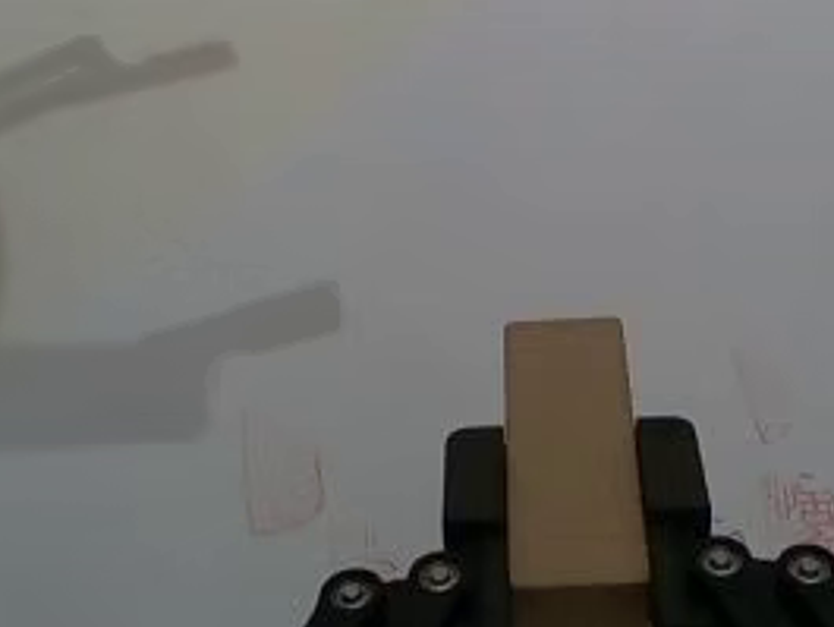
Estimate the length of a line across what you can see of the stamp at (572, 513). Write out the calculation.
True size: about 1.7 cm
Opposite edges: (505, 516), (643, 511)
Size in pixels = sqrt((643 - 505)^2 + (516 - 511)^2) = 138 px
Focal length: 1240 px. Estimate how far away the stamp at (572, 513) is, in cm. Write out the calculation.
Depth = focal length * true size / size in pixels = 1240 * 1.7 / 138 = 15.3 cm
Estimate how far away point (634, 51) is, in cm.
28.6
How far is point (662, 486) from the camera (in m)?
0.156
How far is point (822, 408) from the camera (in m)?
0.214
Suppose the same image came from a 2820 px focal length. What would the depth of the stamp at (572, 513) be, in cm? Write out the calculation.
Depth = focal length * true size / size in pixels = 2820 * 1.7 / 138 = 34.7 cm
